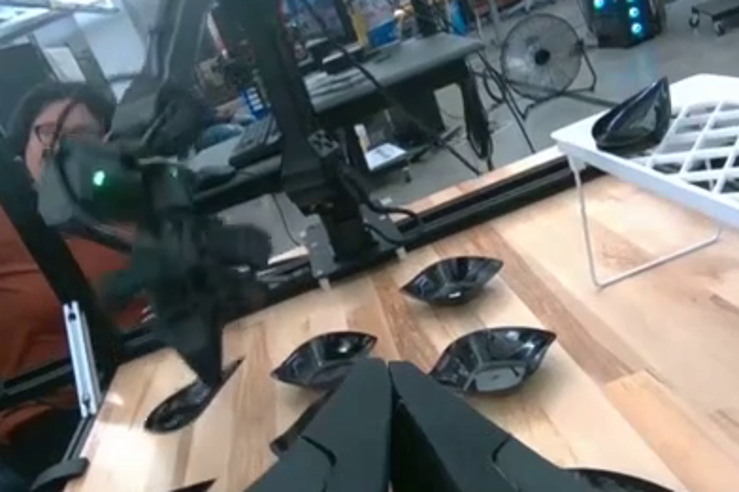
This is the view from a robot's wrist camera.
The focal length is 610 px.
If I add a logo on one half, which half keeps it off the rounder dark plate @ (492, 359), right or left?
A: left
B: right
A
In a selfie-style mirrored version of this photo, is the rounder dark plate @ (492, 359) on the right side?
A: no
B: yes
A
